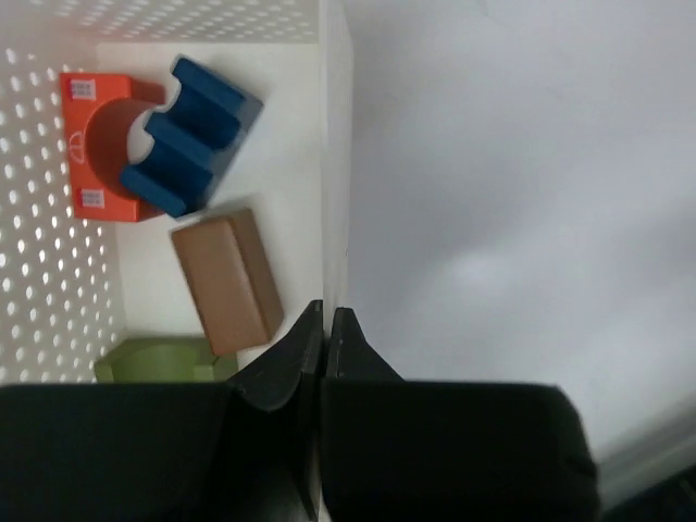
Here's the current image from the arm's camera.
- To grasp the brown block @ 221,252, what opening width is needed?
- approximately 1.5 inches
- Could you tell me how long the brown block @ 221,252 is in the real world?
- approximately 2.5 inches
- How far would I have to move to get from the brown-orange block @ 102,103 to the brown block @ 221,252 in a straight line?
- approximately 3.1 inches
